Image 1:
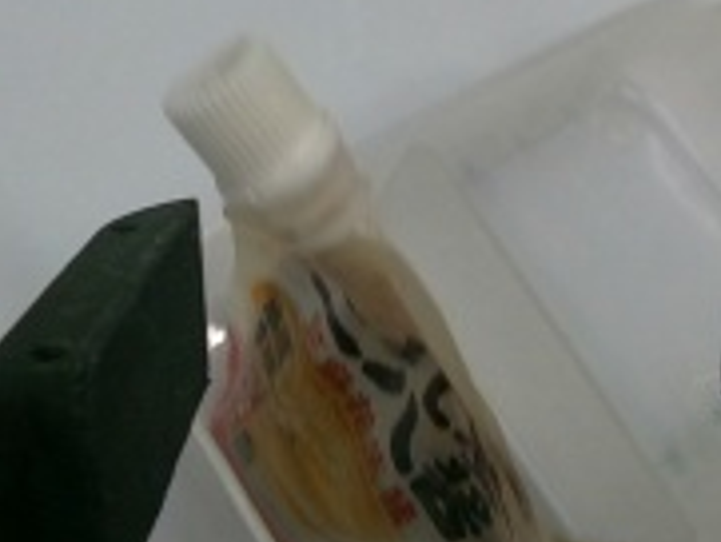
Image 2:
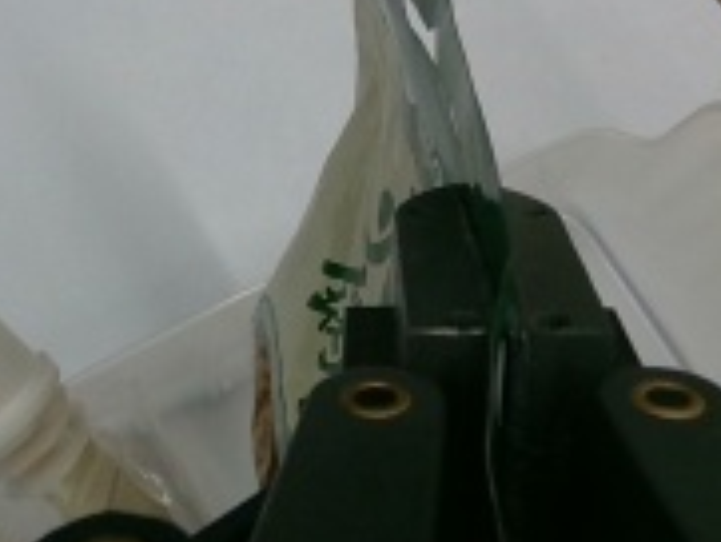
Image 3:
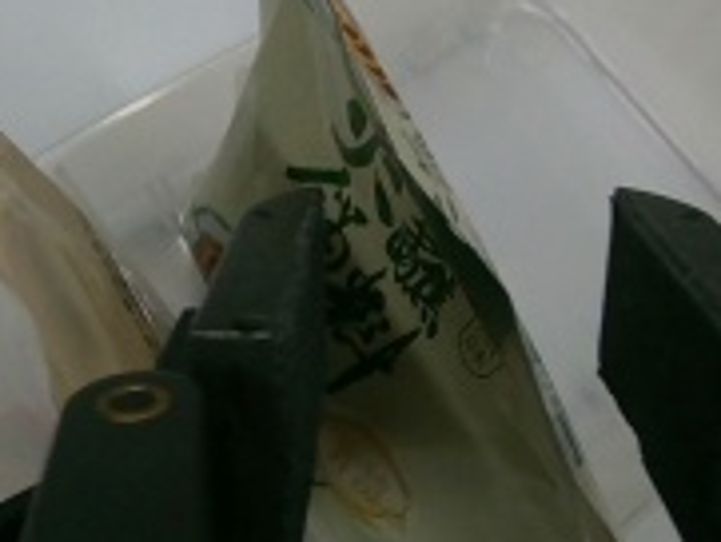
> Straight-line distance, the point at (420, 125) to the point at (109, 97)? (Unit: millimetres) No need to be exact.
100
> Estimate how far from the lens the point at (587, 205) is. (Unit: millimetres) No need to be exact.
283
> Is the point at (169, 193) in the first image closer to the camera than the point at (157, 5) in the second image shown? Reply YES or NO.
YES
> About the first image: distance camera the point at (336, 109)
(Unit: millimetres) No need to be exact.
301
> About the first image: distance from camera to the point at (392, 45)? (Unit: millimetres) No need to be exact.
315
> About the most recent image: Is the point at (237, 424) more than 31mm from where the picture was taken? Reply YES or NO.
YES
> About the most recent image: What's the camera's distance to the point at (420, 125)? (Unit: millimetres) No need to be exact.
283
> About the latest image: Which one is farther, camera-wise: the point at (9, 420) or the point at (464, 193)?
point at (464, 193)
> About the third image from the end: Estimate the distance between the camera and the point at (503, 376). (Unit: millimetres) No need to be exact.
279
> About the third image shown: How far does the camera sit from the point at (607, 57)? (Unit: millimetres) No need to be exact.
296
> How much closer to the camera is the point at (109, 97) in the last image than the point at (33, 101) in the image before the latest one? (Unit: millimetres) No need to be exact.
47
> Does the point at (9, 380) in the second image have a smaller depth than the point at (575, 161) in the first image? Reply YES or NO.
YES
